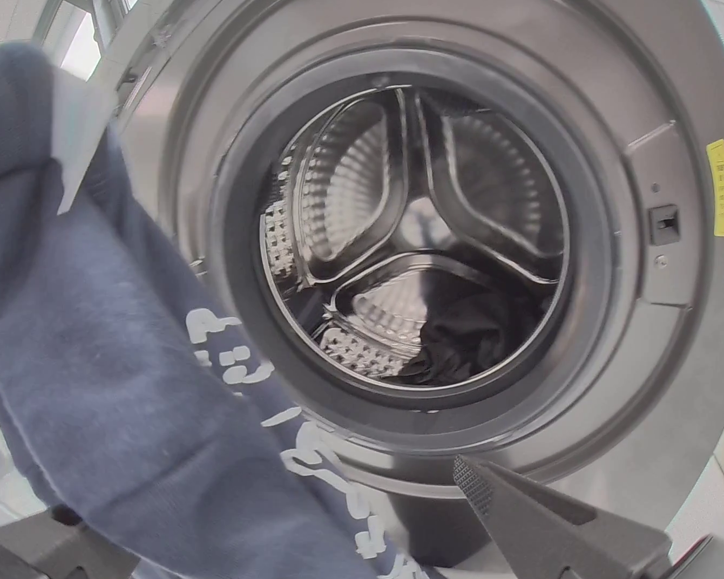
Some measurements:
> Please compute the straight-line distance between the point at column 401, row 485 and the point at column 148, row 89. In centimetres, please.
48.2
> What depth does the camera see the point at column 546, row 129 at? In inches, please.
5.1
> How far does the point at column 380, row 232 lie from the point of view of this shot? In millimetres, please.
478
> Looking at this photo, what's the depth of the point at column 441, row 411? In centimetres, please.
26.2
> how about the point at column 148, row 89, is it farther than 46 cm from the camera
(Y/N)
N
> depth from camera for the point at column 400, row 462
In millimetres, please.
256
